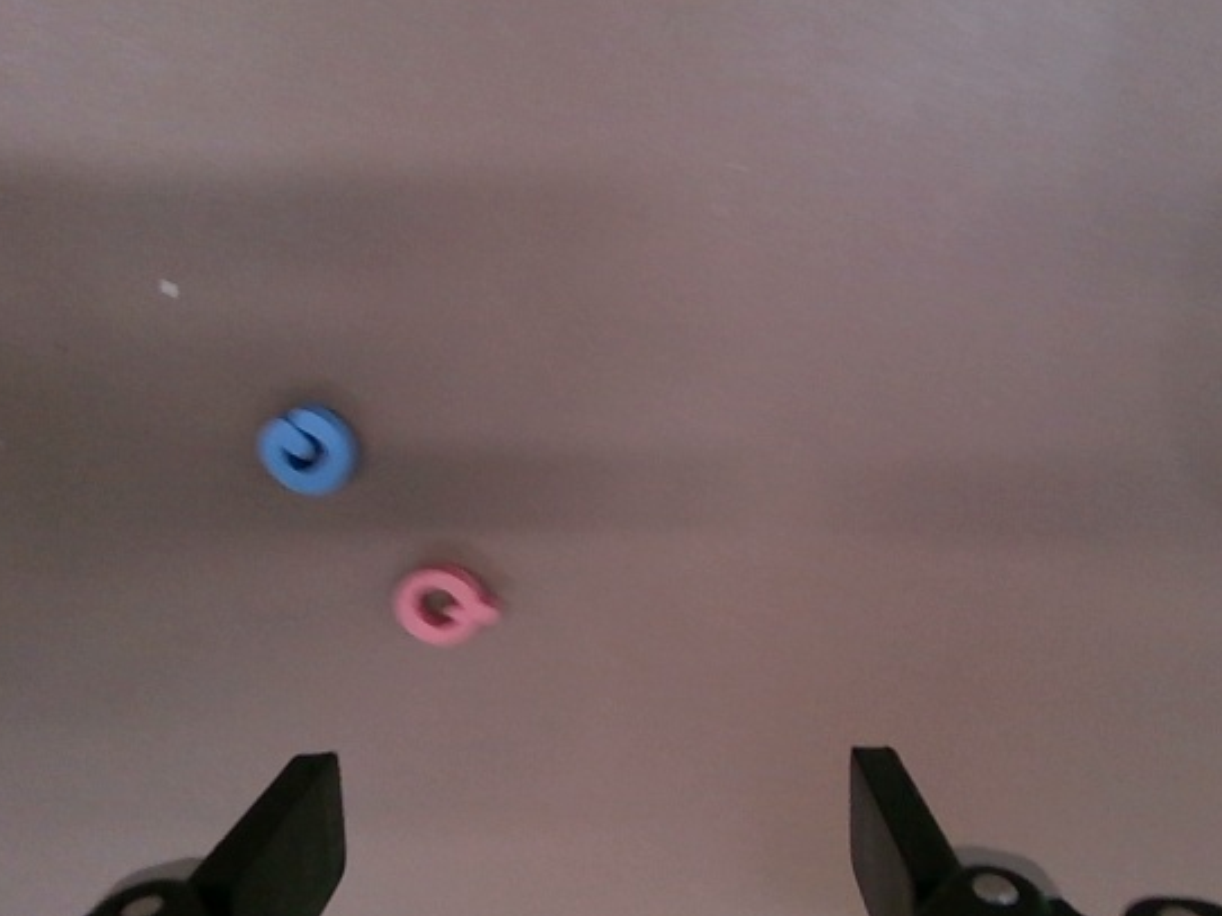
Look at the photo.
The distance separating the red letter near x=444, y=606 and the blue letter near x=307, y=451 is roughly 3.2 inches.
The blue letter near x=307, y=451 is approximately 1.4 inches in width.
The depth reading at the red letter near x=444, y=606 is 13.6 inches.
